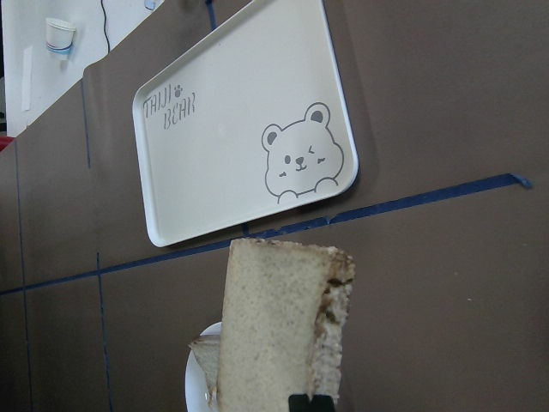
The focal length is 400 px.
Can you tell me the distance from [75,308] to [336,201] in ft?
2.17

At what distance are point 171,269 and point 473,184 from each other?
0.45m

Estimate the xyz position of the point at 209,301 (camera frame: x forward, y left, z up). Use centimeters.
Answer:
(55.7, 9.3, -13.6)

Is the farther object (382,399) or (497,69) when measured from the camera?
(382,399)

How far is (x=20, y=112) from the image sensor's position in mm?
1394

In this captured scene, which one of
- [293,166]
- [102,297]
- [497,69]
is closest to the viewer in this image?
[497,69]

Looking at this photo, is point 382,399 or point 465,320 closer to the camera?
point 465,320

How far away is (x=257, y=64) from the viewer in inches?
19.96

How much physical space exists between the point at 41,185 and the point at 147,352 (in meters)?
0.55

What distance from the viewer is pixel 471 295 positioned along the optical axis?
0.34 m

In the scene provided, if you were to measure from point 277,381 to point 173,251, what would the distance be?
49.2cm

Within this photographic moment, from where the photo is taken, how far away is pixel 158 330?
0.64m

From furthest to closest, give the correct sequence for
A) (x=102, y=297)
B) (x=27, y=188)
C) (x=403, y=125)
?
(x=27, y=188) > (x=102, y=297) > (x=403, y=125)

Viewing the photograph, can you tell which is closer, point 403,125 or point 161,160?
point 403,125

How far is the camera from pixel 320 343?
145 millimetres

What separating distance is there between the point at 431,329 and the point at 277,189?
8.91 inches

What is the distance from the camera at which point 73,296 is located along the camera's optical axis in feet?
2.74

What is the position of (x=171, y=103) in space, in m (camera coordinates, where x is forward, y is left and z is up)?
(0.624, 0.163, 0.159)

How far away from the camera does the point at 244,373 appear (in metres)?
0.15

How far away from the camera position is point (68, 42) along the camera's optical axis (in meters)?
1.15

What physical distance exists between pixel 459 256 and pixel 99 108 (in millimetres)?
706

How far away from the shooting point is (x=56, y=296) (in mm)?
889

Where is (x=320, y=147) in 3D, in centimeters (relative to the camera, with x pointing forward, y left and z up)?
(44.3, -5.0, 6.4)
